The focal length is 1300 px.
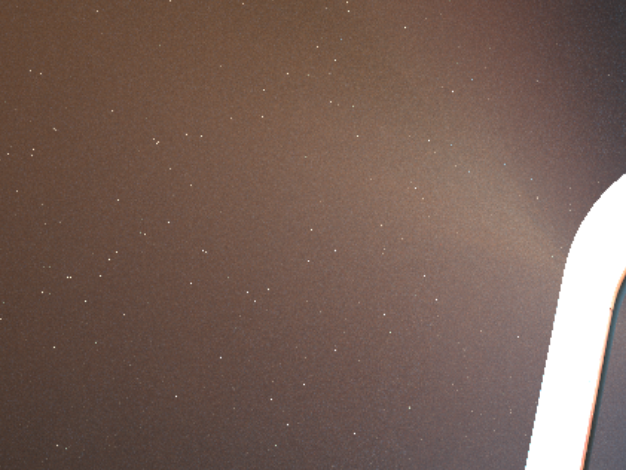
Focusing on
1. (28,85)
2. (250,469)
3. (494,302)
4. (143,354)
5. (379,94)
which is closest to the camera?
(28,85)

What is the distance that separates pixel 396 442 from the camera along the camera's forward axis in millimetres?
3289

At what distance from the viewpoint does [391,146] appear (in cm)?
288

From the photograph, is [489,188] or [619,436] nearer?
[489,188]

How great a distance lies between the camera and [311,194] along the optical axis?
8.20 feet

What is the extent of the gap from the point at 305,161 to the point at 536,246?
6.91 feet

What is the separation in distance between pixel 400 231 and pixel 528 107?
0.88m

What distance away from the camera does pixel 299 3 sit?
7.53 ft

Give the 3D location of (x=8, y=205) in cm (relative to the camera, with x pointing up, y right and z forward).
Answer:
(4, -38, 159)

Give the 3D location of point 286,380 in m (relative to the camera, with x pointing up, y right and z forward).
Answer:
(-0.28, -0.05, 2.54)

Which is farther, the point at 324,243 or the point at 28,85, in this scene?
the point at 324,243

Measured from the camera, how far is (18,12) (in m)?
1.54

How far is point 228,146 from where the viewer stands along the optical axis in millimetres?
2129

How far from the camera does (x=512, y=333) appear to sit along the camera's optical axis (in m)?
4.29

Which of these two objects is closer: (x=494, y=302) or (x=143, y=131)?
(x=143, y=131)

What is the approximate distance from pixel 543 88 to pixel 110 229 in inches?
84.7

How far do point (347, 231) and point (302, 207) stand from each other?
0.26m

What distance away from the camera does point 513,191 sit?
157 inches

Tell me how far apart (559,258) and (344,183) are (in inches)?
90.8

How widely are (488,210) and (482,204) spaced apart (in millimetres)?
76

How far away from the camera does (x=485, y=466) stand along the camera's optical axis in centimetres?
424

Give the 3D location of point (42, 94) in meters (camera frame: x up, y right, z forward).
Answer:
(0.18, -0.34, 1.61)

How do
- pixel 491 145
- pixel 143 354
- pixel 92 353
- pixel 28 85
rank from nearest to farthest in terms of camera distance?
1. pixel 28 85
2. pixel 92 353
3. pixel 143 354
4. pixel 491 145
